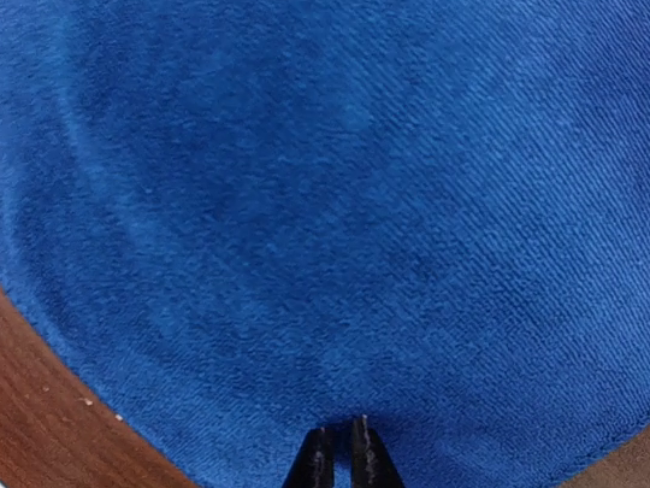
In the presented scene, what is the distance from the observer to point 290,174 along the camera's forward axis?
0.08m

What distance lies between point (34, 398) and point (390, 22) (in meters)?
0.16

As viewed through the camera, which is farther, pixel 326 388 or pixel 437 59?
pixel 326 388

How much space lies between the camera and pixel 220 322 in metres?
0.09

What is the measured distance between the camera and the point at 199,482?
0.11 metres

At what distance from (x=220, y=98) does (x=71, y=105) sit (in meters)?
0.04

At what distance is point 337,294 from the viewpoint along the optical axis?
8.5cm

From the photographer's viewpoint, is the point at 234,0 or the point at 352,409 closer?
the point at 234,0

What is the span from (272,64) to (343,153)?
0.02m

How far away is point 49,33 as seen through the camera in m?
0.08

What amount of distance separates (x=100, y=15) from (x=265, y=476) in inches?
5.09

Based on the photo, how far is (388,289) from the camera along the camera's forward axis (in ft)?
0.28

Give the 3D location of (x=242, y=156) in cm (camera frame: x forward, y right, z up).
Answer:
(8.0, -1.7, 1.8)

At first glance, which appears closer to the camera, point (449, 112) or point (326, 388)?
point (449, 112)

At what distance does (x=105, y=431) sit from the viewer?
11.2cm

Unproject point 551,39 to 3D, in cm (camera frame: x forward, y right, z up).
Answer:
(6.4, 4.4, 4.0)

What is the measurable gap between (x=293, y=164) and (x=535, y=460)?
10.3 cm

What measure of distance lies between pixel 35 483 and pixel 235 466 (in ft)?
0.41

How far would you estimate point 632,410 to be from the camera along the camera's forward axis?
8.6 centimetres

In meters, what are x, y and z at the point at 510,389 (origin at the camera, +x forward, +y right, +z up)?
(0.087, 0.044, -0.035)

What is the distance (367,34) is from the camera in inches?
2.73
